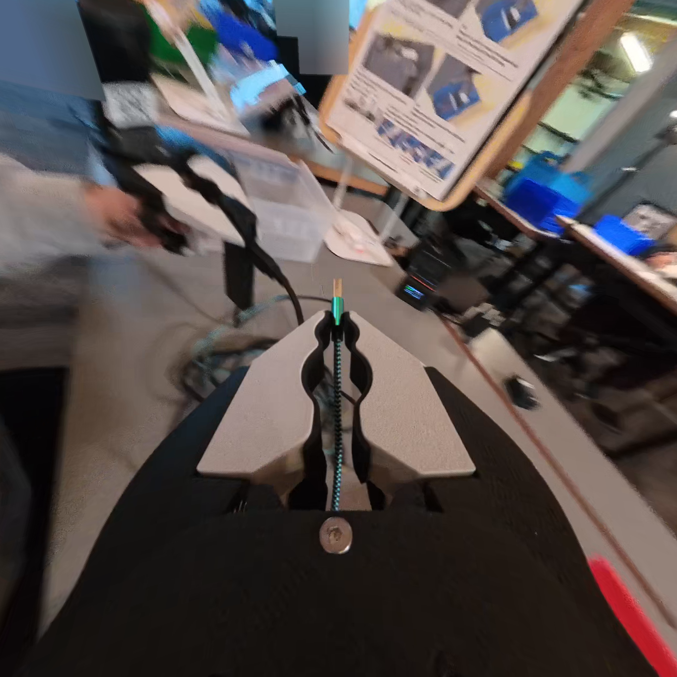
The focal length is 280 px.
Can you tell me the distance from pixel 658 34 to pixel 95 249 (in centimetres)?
484.8

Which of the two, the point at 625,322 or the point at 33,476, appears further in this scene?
the point at 625,322

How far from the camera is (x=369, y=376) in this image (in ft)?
0.30

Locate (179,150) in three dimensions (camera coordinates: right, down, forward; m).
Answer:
(-0.139, -0.164, 0.249)

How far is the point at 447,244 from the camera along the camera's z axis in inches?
105.39

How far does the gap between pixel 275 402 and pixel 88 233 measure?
337 millimetres

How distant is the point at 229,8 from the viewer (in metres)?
1.62

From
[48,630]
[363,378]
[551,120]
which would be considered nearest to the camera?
[48,630]

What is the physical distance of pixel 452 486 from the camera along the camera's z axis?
0.202 feet

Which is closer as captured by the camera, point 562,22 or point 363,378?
point 363,378

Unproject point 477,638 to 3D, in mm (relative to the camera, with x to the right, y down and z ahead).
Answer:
(19, 41, 39)

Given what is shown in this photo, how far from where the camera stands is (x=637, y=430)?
7.316 feet

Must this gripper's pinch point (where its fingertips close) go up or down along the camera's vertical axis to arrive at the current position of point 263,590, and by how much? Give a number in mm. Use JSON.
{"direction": "down", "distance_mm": 52}

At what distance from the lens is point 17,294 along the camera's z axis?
3.296 ft

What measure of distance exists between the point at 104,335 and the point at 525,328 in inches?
112.88

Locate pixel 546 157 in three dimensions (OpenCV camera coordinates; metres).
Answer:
(1.307, -1.136, 1.786)

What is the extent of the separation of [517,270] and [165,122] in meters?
2.05

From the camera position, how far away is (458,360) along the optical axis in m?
0.54

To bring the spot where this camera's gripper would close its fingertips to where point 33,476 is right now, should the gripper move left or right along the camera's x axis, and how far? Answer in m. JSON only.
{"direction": "left", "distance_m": 0.326}

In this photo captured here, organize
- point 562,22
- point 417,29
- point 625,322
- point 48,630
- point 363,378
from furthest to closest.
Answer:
point 625,322, point 417,29, point 562,22, point 363,378, point 48,630

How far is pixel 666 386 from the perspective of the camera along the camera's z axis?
270.7cm

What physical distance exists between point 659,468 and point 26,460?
321.1 cm

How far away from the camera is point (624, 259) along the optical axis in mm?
1377

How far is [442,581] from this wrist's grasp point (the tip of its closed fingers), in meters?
0.12

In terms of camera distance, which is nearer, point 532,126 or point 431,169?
point 431,169

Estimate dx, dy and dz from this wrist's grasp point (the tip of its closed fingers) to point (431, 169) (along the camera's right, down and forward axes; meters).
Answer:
(0.176, -0.309, 0.388)

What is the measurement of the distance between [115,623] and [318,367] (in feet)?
0.24
